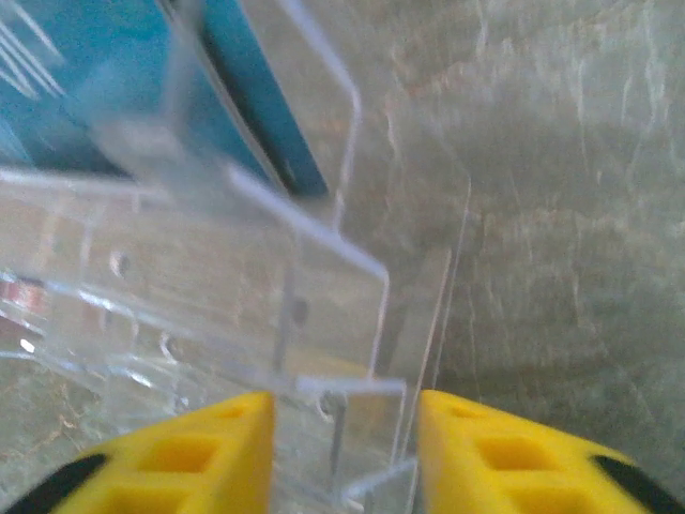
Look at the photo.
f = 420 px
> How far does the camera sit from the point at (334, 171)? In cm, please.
14.1
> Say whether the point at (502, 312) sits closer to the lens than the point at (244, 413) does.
No
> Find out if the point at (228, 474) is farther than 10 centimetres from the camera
No
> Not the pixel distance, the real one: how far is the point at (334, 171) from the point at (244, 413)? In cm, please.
8.6
